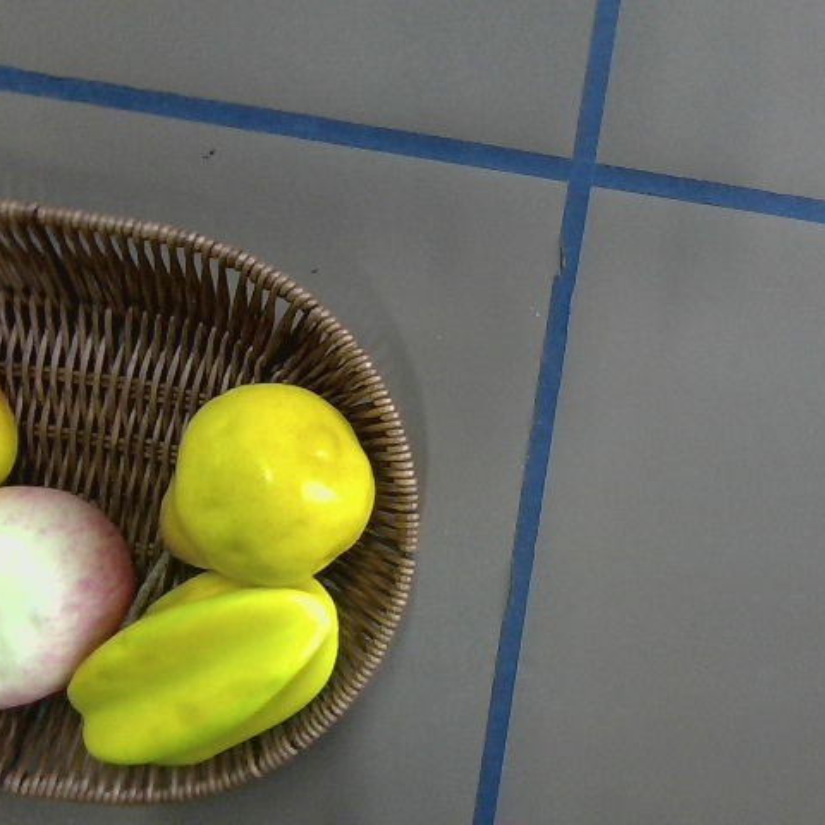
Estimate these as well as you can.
the stubby yellow pear-shaped fruit at 272,490 - width (cm)	7.2
more distant: the basket or the stubby yellow pear-shaped fruit at 272,490	basket
the stubby yellow pear-shaped fruit at 272,490 to the basket at 119,322 straight line (cm)	11.8
